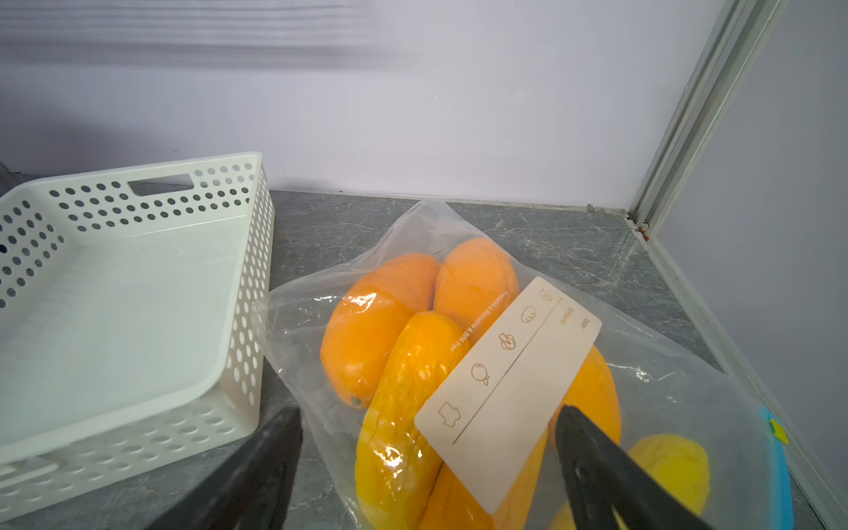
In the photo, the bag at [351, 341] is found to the left of the gripper.
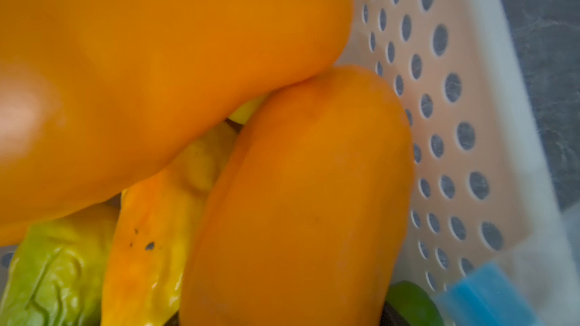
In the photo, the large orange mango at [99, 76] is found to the left of the gripper.
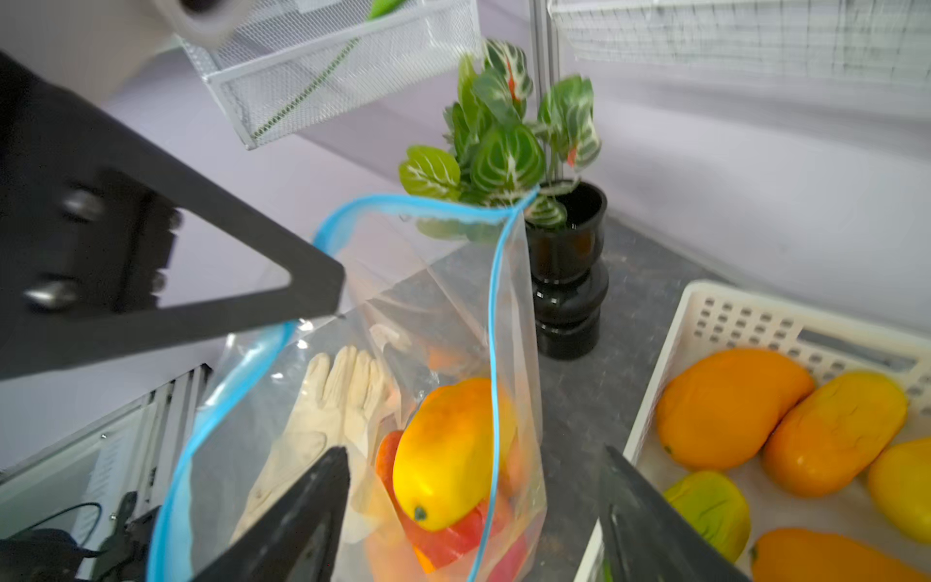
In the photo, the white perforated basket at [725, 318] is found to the right of the gripper.
